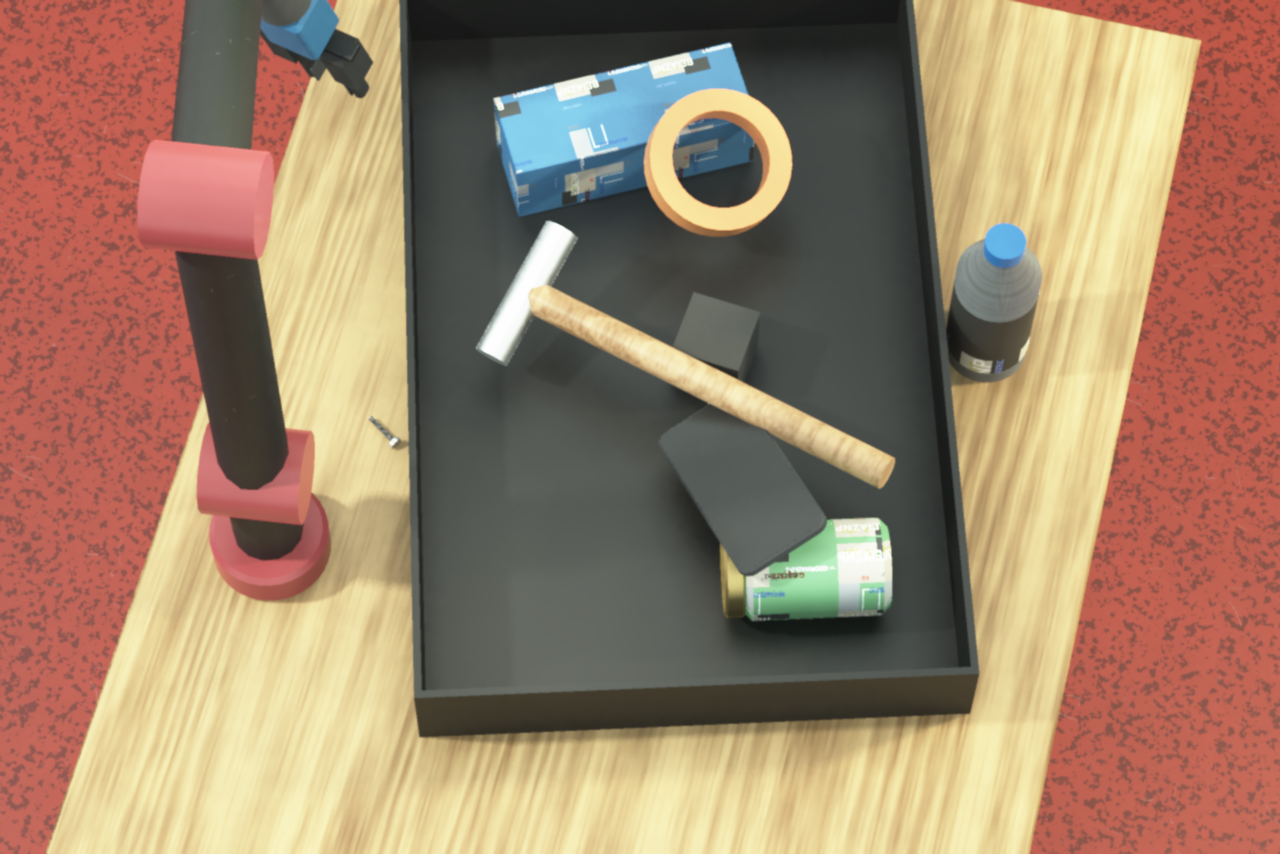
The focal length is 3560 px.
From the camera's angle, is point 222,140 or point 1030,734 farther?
point 1030,734

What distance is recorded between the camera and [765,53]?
2.832 m

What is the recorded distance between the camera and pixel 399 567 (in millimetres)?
2632

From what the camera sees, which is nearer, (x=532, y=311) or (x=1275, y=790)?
(x=532, y=311)

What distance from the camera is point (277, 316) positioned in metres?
2.727

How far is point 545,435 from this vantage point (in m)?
2.678

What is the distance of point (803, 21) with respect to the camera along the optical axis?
2837 mm

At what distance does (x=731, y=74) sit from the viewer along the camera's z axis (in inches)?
108.04

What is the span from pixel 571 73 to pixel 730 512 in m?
0.443

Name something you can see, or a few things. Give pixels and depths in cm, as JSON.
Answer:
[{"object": "bolt", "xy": [392, 440], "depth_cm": 266.9}]

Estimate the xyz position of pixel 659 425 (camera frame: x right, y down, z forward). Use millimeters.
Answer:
(15, -1, 2683)

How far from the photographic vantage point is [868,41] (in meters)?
2.837

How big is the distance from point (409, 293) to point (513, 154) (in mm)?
145

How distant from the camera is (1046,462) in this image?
2.673 metres

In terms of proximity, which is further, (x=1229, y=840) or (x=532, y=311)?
(x=1229, y=840)

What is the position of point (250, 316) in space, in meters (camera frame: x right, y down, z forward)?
(-0.252, -0.071, 2.298)

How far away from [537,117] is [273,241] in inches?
8.97

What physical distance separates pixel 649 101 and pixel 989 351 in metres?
0.328
